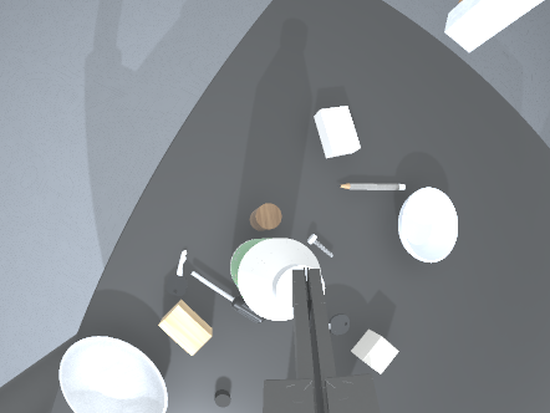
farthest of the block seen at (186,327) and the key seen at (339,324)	the key
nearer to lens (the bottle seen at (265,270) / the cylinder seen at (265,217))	the bottle
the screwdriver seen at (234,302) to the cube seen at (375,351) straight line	17.3 cm
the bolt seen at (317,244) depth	35.7 cm
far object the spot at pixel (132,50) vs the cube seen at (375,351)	the spot at pixel (132,50)
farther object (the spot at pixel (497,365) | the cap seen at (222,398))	the spot at pixel (497,365)
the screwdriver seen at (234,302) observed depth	32.5 cm
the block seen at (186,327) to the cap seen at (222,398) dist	10.2 cm
